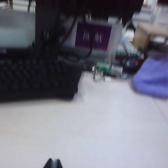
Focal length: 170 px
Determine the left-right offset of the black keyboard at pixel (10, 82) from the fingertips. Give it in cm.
13.7 cm left.
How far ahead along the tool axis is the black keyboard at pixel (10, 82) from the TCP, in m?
0.307 m.
